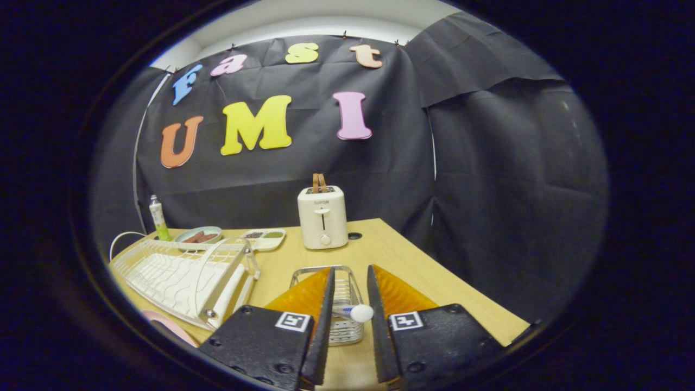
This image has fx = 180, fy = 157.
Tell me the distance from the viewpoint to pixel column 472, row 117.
Somewhere near 51.5 centimetres.

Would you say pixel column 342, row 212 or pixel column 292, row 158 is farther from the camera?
Looks like pixel column 292, row 158.

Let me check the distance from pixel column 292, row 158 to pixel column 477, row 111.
Roughly 82.2 centimetres.

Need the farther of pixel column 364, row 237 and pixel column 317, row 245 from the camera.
That would be pixel column 364, row 237.

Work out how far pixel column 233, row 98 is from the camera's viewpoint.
I'd estimate 56.8 centimetres.

